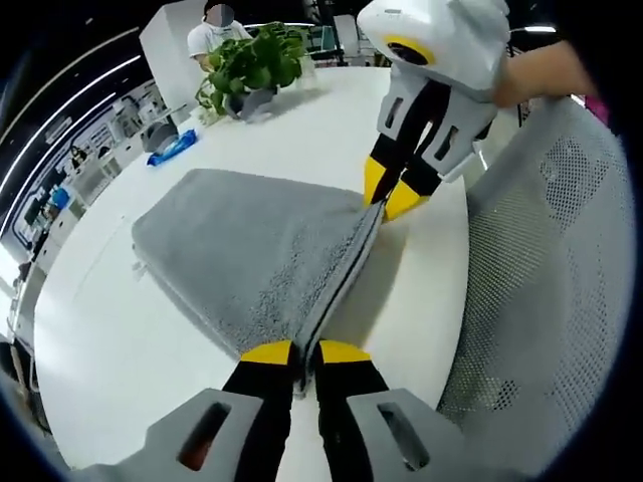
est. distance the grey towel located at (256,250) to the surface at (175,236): 4.8 inches
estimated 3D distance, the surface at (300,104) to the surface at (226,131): 8.7 inches
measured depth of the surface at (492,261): 5.6 inches
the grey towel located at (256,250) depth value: 6.9 inches
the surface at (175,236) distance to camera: 8.3 inches
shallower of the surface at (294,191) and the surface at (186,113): The surface at (294,191)
